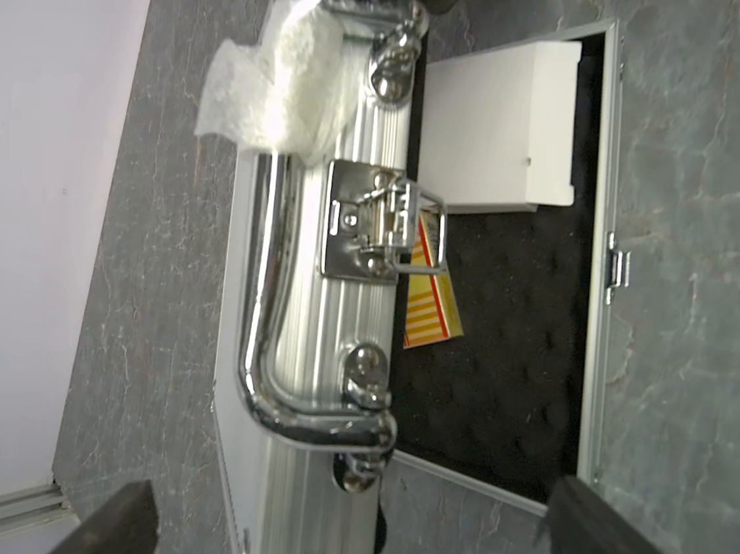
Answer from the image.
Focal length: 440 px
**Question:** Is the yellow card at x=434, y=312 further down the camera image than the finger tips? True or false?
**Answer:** False.

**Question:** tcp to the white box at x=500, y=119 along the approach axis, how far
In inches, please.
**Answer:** It's 5.3 in.

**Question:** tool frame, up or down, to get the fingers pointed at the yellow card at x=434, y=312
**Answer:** Move down.

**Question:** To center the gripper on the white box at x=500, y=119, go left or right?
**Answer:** Right, judging by the image.

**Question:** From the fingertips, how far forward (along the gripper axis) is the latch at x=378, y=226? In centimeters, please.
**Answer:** Close to 3.4 cm.

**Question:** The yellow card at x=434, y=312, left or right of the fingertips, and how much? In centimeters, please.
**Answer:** Around 5.0 cm right.

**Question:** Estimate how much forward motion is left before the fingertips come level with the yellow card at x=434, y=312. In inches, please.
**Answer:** Estimated 5.6 in.

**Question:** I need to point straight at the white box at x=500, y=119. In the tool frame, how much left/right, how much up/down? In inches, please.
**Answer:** It's 2.7 in right and 2.0 in up.

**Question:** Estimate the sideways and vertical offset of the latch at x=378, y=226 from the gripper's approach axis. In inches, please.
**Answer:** The gripper should go 0.3 in right and 1.8 in up.

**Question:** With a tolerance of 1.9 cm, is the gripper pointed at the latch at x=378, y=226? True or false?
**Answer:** False.

